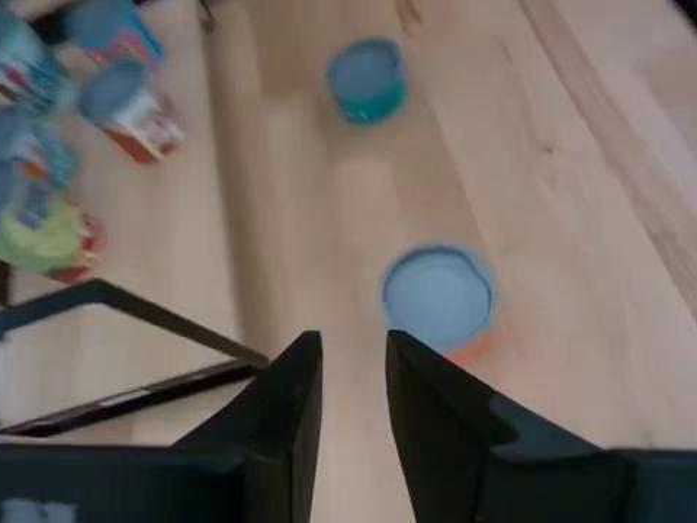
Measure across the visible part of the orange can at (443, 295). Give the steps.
Real size ≈ 6.7 cm
Endpoints: (387, 268), (490, 319)
Apparent size = √((490 − 387)² + (319 − 268)²) = 115 px
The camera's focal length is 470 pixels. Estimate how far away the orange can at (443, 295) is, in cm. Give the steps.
Depth = focal length × real size / apparent size = 470 × 6.7 / 115 = 27.4 cm
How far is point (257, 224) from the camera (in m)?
0.39
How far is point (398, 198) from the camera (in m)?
0.36
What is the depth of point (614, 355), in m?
0.28
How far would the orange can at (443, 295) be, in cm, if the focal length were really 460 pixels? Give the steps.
Depth = focal length × real size / apparent size = 460 × 6.7 / 115 = 26.8 cm
